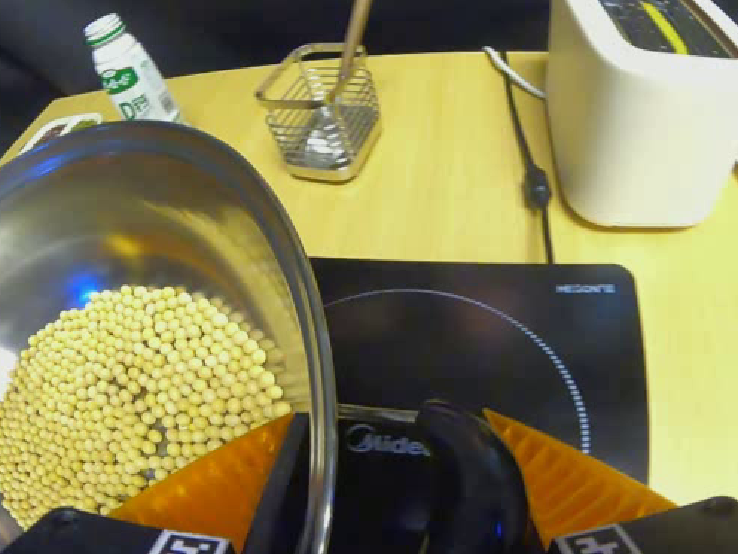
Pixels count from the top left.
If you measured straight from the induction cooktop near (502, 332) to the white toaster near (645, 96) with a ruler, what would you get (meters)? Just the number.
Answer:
0.177
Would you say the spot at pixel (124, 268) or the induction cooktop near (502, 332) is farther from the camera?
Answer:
induction cooktop near (502, 332)
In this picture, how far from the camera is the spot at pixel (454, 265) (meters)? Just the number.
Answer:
0.297
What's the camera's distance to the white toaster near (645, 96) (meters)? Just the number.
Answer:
0.221
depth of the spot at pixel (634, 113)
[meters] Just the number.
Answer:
0.235
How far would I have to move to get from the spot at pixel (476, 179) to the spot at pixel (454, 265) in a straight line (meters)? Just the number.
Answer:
0.140
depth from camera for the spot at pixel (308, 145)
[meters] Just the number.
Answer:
0.410
